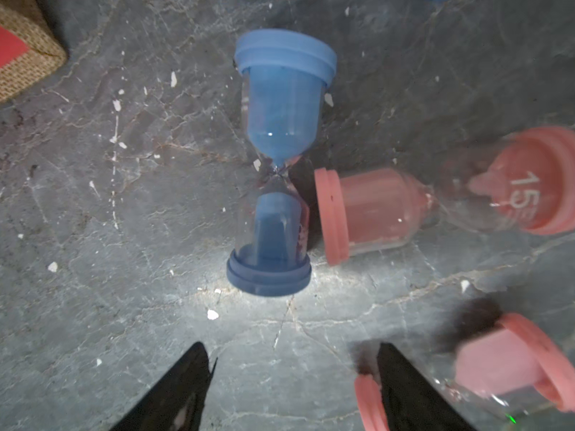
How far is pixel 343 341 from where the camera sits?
0.157m

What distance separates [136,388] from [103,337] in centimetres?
4.4

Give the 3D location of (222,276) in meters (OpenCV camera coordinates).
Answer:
(-0.041, 0.037, 0.158)

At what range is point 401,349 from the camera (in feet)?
0.501

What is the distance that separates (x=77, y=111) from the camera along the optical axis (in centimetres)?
14.7

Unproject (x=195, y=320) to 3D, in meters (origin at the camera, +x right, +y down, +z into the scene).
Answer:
(-0.062, 0.067, 0.167)

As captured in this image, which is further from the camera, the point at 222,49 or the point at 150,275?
the point at 150,275

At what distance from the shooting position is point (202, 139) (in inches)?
5.55

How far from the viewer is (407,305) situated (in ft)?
0.479

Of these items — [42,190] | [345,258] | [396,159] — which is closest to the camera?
[345,258]

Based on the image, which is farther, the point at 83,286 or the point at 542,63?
the point at 83,286

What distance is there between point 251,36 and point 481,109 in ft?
0.383

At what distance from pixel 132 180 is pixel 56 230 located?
6.5 centimetres

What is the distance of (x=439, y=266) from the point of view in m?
0.139

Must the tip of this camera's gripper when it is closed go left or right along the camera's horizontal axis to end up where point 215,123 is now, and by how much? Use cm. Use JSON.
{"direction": "left", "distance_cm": 4.5}

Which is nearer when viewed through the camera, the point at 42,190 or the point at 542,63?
the point at 542,63

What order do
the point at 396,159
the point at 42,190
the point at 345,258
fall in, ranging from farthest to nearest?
the point at 42,190, the point at 396,159, the point at 345,258

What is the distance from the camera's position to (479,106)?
0.119 metres

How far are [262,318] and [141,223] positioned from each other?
96mm

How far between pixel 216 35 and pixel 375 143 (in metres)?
0.099

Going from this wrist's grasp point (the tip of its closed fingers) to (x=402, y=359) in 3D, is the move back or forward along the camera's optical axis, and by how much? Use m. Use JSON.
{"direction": "back", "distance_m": 0.018}

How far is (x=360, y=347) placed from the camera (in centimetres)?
15.6

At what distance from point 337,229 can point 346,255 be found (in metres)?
0.013

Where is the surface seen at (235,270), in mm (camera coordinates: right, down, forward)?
(-24, 24, 115)

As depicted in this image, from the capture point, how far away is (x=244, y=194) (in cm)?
14.5

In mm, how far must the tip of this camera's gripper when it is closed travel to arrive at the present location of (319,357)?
79

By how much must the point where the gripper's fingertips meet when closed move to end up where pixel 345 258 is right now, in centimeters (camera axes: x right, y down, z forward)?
(2.1, -3.3, 1.2)
